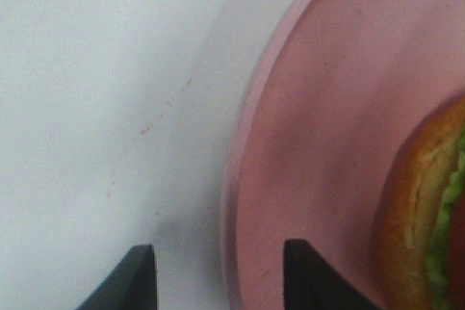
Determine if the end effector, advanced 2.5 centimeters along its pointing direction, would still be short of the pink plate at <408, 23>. Yes.
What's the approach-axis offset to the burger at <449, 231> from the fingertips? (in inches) 0.5 inches.
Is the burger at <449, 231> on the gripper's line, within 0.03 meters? No.
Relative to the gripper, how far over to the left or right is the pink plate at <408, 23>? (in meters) Right: 0.063 meters.
